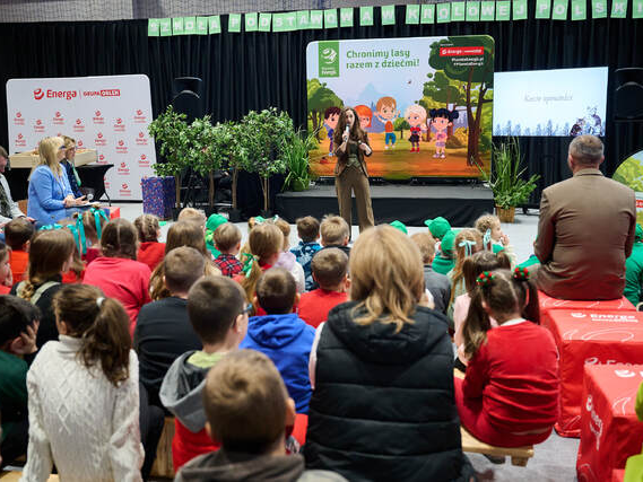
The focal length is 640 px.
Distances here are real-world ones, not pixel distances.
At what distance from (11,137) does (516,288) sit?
10.0 meters

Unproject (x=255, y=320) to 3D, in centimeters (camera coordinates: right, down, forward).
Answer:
(-24, 29, 233)

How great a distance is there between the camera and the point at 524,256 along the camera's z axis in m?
6.16

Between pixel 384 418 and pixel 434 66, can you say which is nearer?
pixel 384 418

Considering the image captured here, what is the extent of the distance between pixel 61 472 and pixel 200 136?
653 cm

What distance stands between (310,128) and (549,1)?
3628mm

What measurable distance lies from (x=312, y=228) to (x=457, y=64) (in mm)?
5649

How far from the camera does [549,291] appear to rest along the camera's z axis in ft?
11.3

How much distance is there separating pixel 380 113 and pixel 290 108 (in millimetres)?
1605

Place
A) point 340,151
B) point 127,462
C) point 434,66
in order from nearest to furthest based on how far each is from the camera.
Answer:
point 127,462 → point 340,151 → point 434,66

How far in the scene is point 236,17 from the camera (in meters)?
9.78

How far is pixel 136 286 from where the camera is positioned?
2.99 meters

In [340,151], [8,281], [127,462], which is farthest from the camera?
[340,151]

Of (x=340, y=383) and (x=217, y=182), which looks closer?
(x=340, y=383)

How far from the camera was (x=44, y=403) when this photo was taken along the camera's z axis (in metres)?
1.96

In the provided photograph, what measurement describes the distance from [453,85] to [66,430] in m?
7.78

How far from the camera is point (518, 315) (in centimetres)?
227

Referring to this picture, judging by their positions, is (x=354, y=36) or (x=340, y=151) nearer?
(x=340, y=151)

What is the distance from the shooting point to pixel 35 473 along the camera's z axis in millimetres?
2025

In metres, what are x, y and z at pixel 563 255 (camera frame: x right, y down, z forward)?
(1.26, 0.08, 3.34)

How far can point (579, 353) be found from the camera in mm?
2882

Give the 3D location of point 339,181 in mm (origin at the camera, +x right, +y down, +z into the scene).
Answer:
(186, -617, 6618)

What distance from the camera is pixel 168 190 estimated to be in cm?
885
